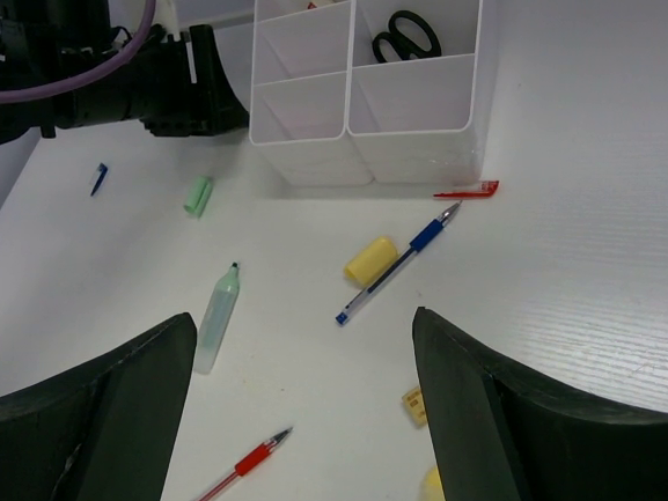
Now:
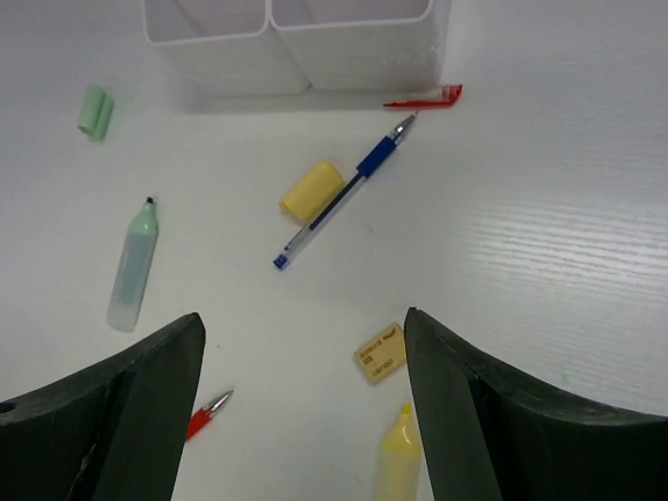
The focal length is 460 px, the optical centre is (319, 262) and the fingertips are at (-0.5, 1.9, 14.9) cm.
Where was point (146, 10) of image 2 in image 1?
[253, 121]
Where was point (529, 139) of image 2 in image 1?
[556, 224]
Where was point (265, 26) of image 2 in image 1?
[343, 132]
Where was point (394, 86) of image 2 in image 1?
[442, 180]
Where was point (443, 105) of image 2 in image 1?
[483, 196]
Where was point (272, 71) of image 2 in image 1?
[344, 167]
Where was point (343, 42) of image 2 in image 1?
[402, 145]
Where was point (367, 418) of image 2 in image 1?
[411, 458]
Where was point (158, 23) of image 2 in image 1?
[259, 130]
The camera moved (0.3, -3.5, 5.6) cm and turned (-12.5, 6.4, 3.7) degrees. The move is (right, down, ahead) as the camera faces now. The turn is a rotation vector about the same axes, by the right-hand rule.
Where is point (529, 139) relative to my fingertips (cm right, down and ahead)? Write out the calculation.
In image 1: (556, 224)
Lens distortion: small
Corrected for the turn = (556, 224) rotated by (12.5, -6.4, -3.7) degrees = (497, 110)
Disparity in x = 497 - 529 = -32 px
Pixels from centre = 497 - 319 = 178 px
Depth = (focal length · move right - pixels from centre · move ahead) / disparity = (460 · 0.3 - 178 · 5.6) / (-32) = (138 - 996.8) / (-32) = -858.8 / (-32) = 26.8 cm
Right of the camera ≈ 12.4 cm
Down from the camera ≈ -7.3 cm
Offset = (right, down, depth) - fingertips = (12.4, -7.3, 26.8) - (-0.5, 1.9, 14.9) = (12.9, -9.2, 11.9) cm
Between the fingers? no
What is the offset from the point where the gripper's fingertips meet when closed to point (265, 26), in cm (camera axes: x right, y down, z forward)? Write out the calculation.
In image 1: (343, 132)
Lens distortion: small
Corrected for the turn = (343, 132) rotated by (12.5, -6.4, -3.7) degrees = (279, 14)
Disparity in x = 279 - 265 = 14 px
Pixels from centre = 279 - 319 = -40 px
Depth = (focal length · move right - pixels from centre · move ahead) / disparity = (460 · 0.3 - (-40) · 5.6) / 14 = (138 - (-224)) / 14 = 362 / 14 = 25.9 cm
Right of the camera ≈ -3.1 cm
Down from the camera ≈ -13.5 cm
Offset = (right, down, depth) - fingertips = (-3.1, -13.5, 25.9) - (-0.5, 1.9, 14.9) = (-2.6, -15.4, 11.0) cm
Between the fingers? no
